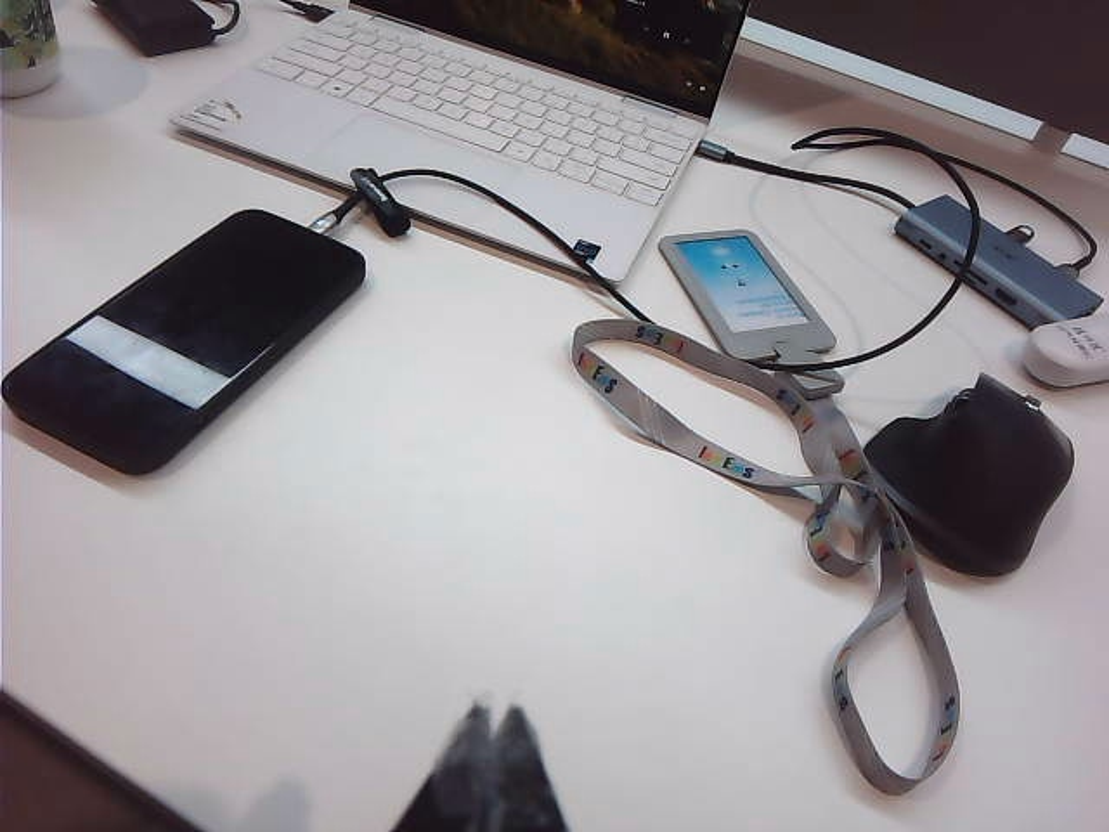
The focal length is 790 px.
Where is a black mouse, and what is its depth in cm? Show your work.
Position in the image: (971, 475)
Edge pixels: (943, 408), (1030, 550)
Size in pixels = √((1030 − 943)² + (550 − 408)²) = 167 px
Actual size ≈ 7.1 cm
Depth = focal length × actual size ÷ size in pixels = 790 × 7.1 ÷ 167 = 33.6 cm
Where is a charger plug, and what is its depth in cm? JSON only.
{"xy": [331, 215], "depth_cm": 43.7}
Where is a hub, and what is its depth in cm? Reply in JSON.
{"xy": [998, 255], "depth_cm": 49.9}
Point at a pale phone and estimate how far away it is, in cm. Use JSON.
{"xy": [747, 293], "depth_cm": 45.5}
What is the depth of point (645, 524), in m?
0.343
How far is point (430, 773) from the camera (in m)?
0.264
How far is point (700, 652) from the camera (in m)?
0.307
